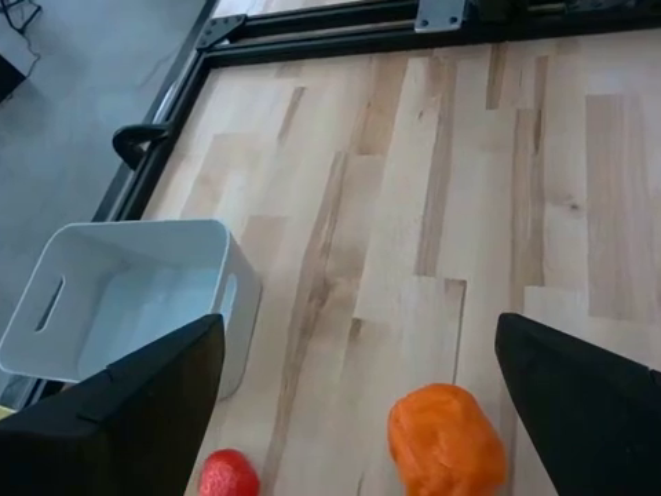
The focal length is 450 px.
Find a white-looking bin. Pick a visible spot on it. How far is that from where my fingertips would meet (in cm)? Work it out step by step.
Where the fingertips would meet: at (363, 330), depth: about 11.0 cm
White-looking bin: at (130, 277), depth: about 46.4 cm
Ahead = object depth - fingertip depth = 46.4 - 11.0 = 35.4 cm
Right of the fingertips: about -21.1 cm
Down from the fingertips: about 0.7 cm
Straight-line distance = sqrt(ahead^2 + right^2 + down^2) = sqrt(35.4^2 + (-21.1)^2 + 0.7^2) = 41.2 cm
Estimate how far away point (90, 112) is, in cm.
230.7
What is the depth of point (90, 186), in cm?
201.9
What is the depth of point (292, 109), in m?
0.517
